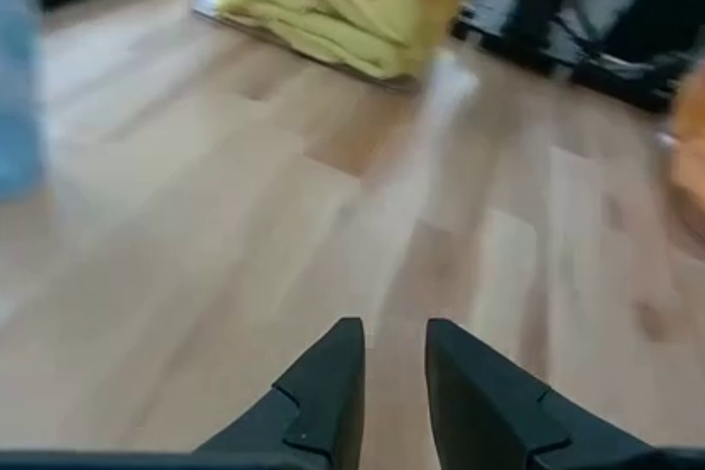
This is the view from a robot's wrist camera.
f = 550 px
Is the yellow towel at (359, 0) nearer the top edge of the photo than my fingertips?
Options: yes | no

yes

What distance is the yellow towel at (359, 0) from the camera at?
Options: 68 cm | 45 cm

45 cm

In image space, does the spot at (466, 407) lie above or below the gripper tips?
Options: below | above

below

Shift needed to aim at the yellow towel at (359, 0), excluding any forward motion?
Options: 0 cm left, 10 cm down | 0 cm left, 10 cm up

0 cm left, 10 cm up

